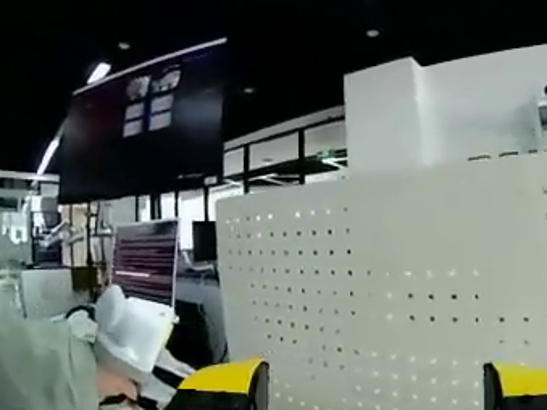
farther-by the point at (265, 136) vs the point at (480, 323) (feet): 15.0
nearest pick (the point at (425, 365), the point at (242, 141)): point at (425, 365)
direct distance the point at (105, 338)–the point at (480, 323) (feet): 1.2
